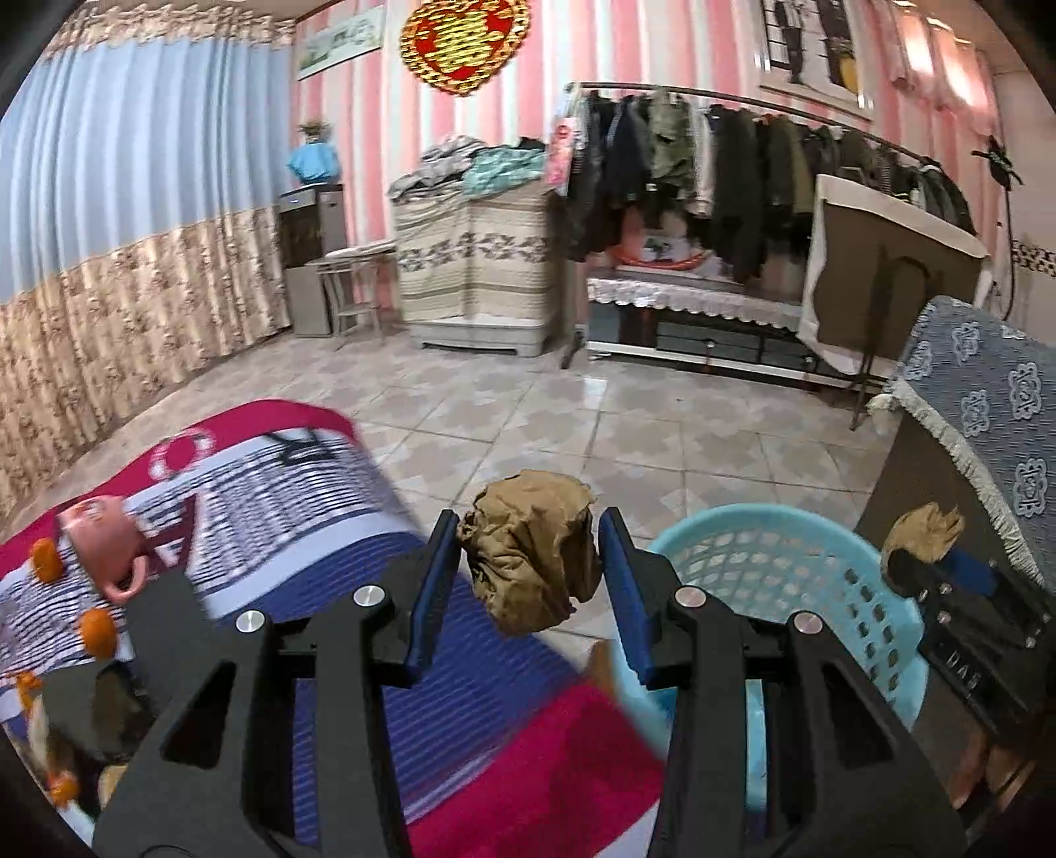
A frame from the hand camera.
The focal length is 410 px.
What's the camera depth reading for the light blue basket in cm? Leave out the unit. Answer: 30.8
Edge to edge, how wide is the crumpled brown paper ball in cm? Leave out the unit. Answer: 3.6
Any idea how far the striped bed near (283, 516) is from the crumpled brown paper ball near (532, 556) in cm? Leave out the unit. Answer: 26.1
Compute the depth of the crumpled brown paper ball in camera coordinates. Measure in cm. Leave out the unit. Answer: 10.3
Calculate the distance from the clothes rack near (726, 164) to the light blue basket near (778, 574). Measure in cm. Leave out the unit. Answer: 160.4
